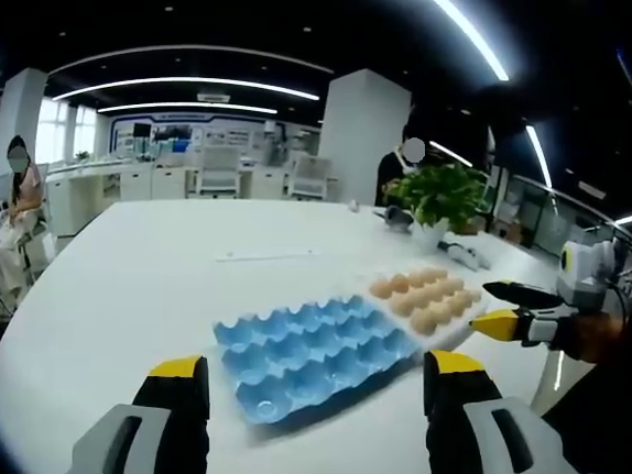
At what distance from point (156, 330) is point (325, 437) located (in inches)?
9.95

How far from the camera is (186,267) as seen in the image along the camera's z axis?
0.42 metres

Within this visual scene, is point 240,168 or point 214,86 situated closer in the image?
point 240,168

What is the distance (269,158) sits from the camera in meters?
3.24

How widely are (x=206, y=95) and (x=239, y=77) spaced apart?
1737 millimetres

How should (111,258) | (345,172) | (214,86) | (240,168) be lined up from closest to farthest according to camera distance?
(111,258) → (240,168) → (345,172) → (214,86)

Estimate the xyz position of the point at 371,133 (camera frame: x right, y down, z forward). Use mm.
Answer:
(834, -1558, 3204)

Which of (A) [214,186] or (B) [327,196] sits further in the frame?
(B) [327,196]

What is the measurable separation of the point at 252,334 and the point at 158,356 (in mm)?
130

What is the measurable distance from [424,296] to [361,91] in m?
3.44

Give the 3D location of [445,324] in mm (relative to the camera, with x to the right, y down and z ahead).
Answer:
(214, 142, 323)

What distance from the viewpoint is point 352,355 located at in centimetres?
24.7

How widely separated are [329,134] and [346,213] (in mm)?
3050

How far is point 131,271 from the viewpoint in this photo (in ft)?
1.17

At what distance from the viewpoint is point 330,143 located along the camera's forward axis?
3.66 meters

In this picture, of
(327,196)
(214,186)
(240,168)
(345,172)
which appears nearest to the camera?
(214,186)

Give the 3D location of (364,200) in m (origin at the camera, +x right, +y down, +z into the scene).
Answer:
(0.728, -0.543, 3.405)

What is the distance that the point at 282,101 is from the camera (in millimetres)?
5542

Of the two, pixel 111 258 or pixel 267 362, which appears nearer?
pixel 267 362

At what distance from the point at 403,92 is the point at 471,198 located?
11.285 feet

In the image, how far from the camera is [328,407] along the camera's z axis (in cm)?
20.1

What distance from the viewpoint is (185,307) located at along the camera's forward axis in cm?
31.0

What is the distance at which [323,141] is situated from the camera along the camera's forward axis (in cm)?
380.9
